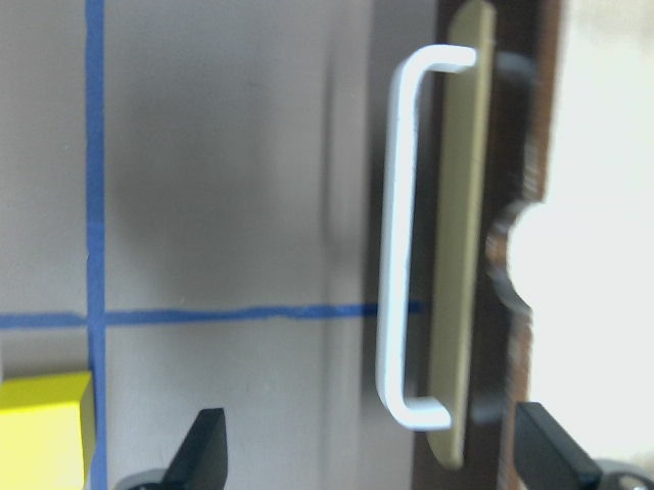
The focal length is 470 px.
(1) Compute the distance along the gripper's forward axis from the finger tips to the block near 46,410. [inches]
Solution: 4.3in.
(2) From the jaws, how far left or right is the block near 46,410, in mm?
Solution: 177mm left.
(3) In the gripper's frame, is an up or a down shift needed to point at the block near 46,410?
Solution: Down.
